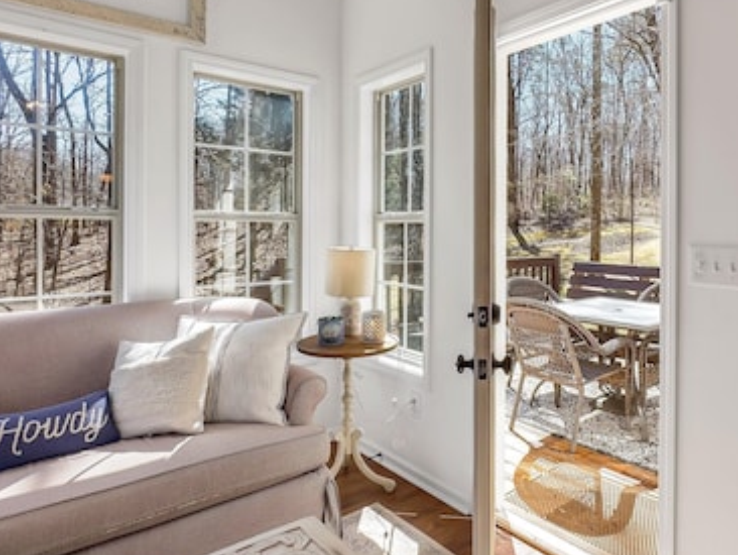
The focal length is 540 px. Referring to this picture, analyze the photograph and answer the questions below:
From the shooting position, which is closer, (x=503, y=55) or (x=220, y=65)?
(x=503, y=55)

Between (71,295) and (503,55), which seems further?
(71,295)

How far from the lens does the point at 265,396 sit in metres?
2.48

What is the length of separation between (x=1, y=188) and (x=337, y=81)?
176cm

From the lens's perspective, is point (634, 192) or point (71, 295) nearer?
point (71, 295)

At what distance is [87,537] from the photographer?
6.46 feet

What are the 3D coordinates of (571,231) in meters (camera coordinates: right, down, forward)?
(2.27, -0.52, 5.70)

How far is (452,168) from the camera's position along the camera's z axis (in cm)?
257

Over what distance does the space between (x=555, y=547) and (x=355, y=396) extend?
153cm

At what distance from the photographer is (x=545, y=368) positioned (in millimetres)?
3111

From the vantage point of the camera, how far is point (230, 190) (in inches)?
129

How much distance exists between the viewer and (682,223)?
1.56m

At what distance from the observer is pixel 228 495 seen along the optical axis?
2.21m

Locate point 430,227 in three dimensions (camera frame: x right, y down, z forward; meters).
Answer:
(0.33, -0.27, 2.75)

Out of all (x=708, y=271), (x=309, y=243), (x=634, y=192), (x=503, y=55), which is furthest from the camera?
(x=634, y=192)

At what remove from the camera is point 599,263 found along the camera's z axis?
523 centimetres

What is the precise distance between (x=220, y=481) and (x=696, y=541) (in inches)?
63.9

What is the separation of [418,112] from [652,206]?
3.48m

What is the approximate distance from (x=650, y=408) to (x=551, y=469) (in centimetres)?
129

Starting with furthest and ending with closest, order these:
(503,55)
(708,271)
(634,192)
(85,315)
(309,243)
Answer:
1. (634,192)
2. (309,243)
3. (85,315)
4. (503,55)
5. (708,271)

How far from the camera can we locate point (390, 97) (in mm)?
3227

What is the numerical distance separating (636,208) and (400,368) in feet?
12.0

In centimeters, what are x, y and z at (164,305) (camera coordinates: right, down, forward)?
(-92, 11, 285)
